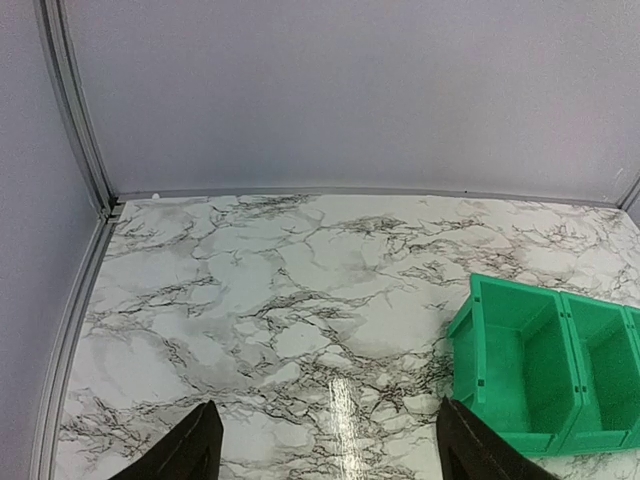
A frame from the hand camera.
1. how far the surface at (335, 337) from the surface at (298, 145)
[centimeters]
28.4
2. Does the surface at (335, 337) fall at a range of less than 20 cm from the camera? (yes/no)
No
3. What's the camera depth reading for the surface at (200, 450)? [centimeters]
7.6
4. Is the surface at (298, 145) or the surface at (290, 59) the nearer one?
surface at (290, 59)
5. How far is the surface at (342, 17) from where the picture was taken? [centimeters]
35.1
